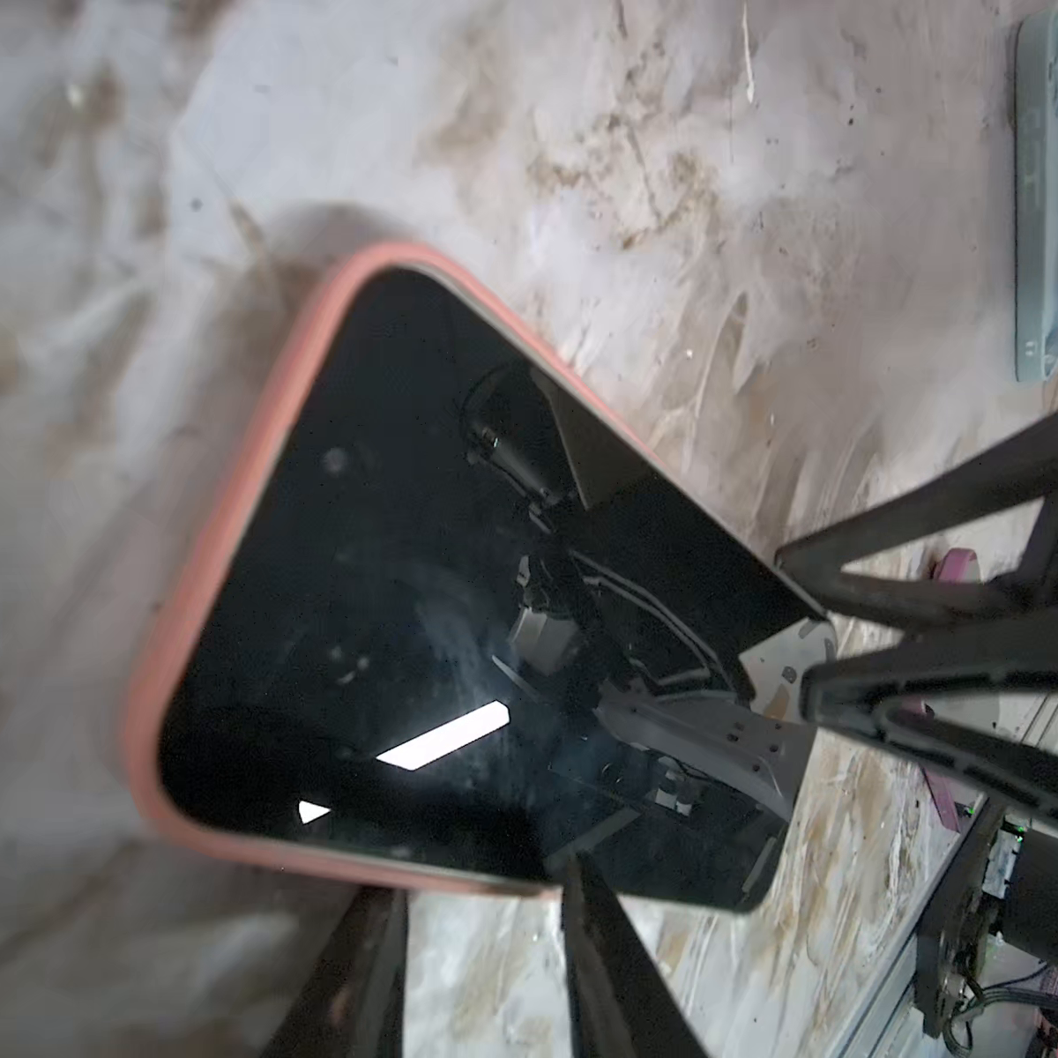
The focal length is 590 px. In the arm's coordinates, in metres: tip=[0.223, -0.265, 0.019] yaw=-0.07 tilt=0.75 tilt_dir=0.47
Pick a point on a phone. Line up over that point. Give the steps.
Phone: at (464, 677)
Spot straight below the gripper: (479, 901)
Error right in the picture ≈ -0.003 m
Error up in the picture ≈ 0.035 m
Picture right, in the arm's axes = (cos(yaw), sin(yaw)) = (cos(-0.07), sin(-0.07)) = (0.998, -0.070)
Picture up, in the arm's axes = (-sin(yaw), cos(yaw)) = (0.070, 0.998)
Move = error right * picture right + error up * picture up = -0.003 * (0.998, -0.070) + 0.035 * (0.070, 0.998) = (-0.001, 0.035) m
New position = tip + move = (0.223, -0.265) + (-0.001, 0.035) = (0.222, -0.230) m
Distance to move = sqrt((-0.001)^2 + 0.035^2) = 0.035 m
Lined up already (within 0.02 m)? 0.035 >= 0.02, so no
